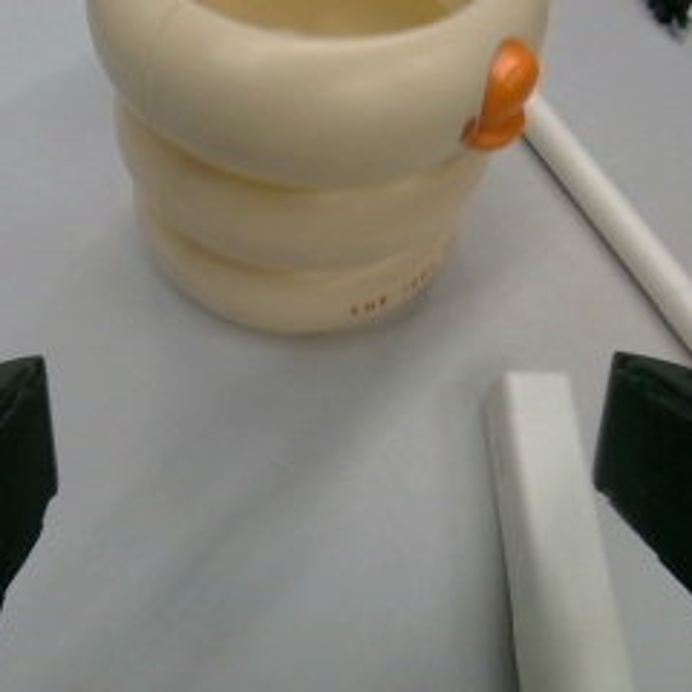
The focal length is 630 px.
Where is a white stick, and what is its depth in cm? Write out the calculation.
Position in the image: (572, 655)
Edges: (502, 541), (597, 528)
Size in pixels = sqrt((597 - 502)**2 + (541 - 528)**2) = 96 px
True size ~ 2.2 cm
Depth = focal length * true size / size in pixels = 630 * 2.2 / 96 = 14.4 cm
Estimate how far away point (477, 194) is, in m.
0.226
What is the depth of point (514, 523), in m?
0.159
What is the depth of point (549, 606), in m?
0.144
